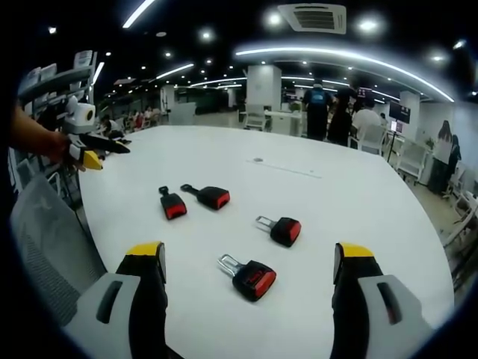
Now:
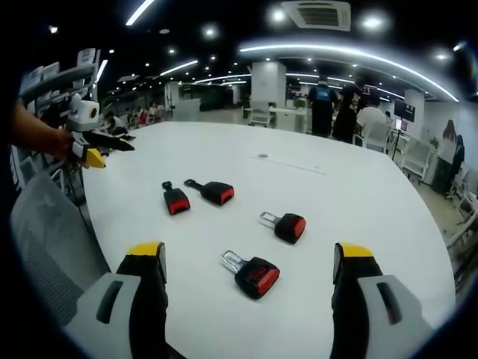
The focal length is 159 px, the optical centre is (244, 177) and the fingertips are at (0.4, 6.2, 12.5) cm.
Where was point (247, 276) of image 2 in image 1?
[244, 279]
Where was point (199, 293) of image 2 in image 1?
[197, 296]
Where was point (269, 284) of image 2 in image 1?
[266, 287]
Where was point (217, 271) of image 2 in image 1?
[215, 274]
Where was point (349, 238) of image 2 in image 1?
[346, 239]
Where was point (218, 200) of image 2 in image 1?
[214, 205]
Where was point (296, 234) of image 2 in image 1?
[292, 237]
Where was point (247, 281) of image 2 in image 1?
[244, 284]
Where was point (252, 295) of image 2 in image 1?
[249, 298]
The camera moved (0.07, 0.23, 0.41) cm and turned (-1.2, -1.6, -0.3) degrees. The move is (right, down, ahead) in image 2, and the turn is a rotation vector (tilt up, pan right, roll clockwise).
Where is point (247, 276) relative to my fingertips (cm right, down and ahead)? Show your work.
Same point in image 1: (244, 279)
Lens distortion: too large to triangulate
Estimated depth ≈ 17.1 cm
Right of the camera ≈ 0.5 cm
Down from the camera ≈ 12.5 cm
From the fingertips = (right, down, depth) - fingertips = (0.5, 12.5, 17.1) - (0.4, 6.2, 12.5) = (0.1, 6.3, 4.6) cm
Between the fingers? no
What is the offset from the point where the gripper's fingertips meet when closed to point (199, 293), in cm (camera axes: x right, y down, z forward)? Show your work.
Same point in image 1: (197, 296)
Lens distortion: too large to triangulate
Estimated depth ≈ 16.4 cm
Right of the camera ≈ -6.0 cm
Down from the camera ≈ 15.6 cm
From the fingertips = (right, down, depth) - fingertips = (-6.0, 15.6, 16.4) - (0.4, 6.2, 12.5) = (-6.4, 9.4, 3.9) cm
Between the fingers? no
